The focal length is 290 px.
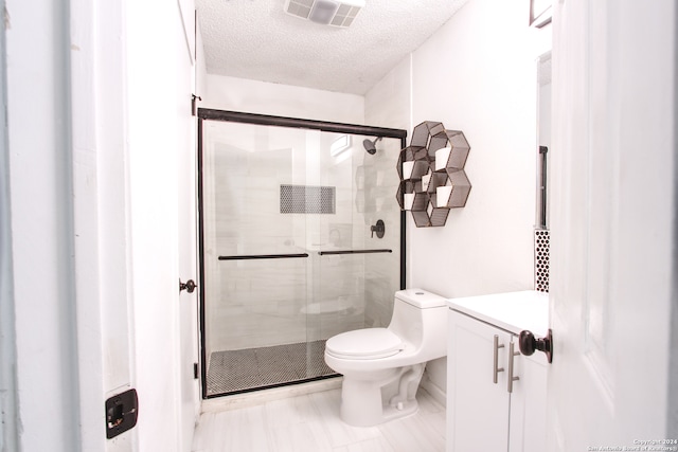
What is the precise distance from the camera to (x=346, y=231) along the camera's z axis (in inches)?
96.0

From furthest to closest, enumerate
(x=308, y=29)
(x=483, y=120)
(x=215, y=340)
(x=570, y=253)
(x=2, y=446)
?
1. (x=215, y=340)
2. (x=308, y=29)
3. (x=483, y=120)
4. (x=570, y=253)
5. (x=2, y=446)

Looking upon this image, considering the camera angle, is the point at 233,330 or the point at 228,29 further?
the point at 233,330

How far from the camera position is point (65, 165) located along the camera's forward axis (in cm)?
35

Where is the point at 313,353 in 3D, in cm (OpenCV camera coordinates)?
(-20, 96, 223)

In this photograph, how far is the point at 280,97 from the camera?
2762mm

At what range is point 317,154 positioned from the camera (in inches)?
89.7

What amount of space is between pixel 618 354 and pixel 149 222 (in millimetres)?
749

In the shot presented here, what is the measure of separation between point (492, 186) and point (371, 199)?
3.44 ft

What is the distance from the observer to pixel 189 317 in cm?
149

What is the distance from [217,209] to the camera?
2.18 metres

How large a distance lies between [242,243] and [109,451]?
1966 mm

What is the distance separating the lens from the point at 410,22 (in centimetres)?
187

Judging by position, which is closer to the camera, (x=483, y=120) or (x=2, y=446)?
(x=2, y=446)

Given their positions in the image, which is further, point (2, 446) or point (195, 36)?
point (195, 36)

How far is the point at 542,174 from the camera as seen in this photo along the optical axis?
1325 millimetres

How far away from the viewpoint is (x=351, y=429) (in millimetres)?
1635

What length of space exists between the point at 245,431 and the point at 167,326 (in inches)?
44.1

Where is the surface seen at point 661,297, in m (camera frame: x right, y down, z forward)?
(0.24, 0.05, 0.21)

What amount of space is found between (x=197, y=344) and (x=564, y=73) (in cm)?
203

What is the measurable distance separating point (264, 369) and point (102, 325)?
80.0 inches

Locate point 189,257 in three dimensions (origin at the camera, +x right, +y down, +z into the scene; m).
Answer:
(-0.75, 0.16, 1.46)

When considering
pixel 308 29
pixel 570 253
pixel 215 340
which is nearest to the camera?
pixel 570 253
